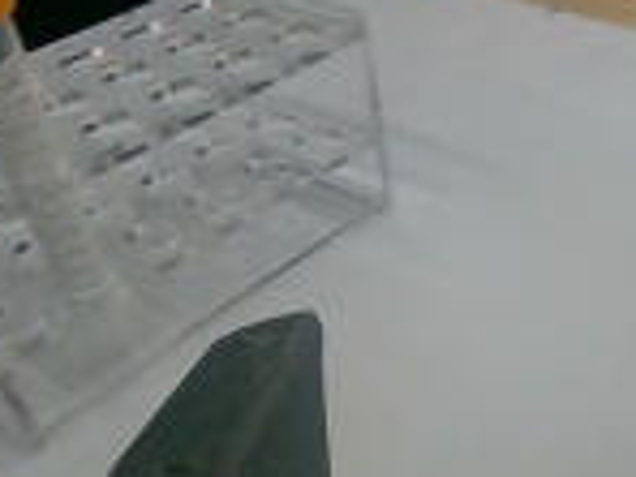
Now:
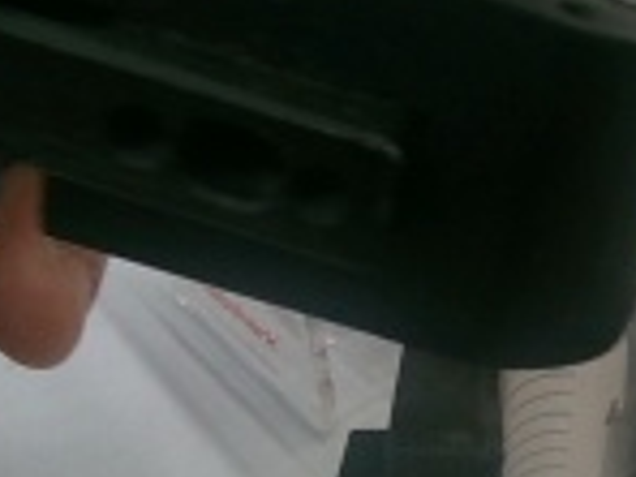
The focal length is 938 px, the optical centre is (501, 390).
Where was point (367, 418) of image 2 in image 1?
[80, 434]
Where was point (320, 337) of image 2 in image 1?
[3, 364]
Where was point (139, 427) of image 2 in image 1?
out of view
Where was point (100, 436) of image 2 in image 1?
out of view
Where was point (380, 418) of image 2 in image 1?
[86, 429]
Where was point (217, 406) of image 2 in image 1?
out of view
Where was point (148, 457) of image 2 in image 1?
out of view
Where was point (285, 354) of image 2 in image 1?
out of view
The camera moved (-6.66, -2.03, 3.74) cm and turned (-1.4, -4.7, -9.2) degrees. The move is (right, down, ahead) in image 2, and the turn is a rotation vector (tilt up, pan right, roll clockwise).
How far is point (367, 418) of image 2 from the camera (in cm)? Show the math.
In image 1: (80, 434)
Lens distortion: small
Without the rotation = (80, 434) rotated by (1.4, 4.7, 9.2) degrees = (169, 350)
Disparity in x = 169 − 367 = -198 px
Pixels from centre = 169 − 501 = -332 px
Depth = (focal length × move right − pixels from centre × move ahead) / disparity = (938 × (-6.66) − (-332) × 3.74) / (-198) = (-6247.08 − (-1241.68)) / (-198) = -5005.4 / (-198) = 25.3 cm
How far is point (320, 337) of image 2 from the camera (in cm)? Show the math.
In image 1: (3, 364)
Lens distortion: small
Without the rotation = (3, 364) rotated by (1.4, 4.7, 9.2) degrees = (108, 272)
Disparity in x = 108 − 320 = -212 px
Pixels from centre = 108 − 501 = -393 px
Depth = (focal length × move right − pixels from centre × move ahead) / disparity = (938 × (-6.66) − (-393) × 3.74) / (-212) = (-6247.08 − (-1469.82)) / (-212) = -4777.26 / (-212) = 22.5 cm
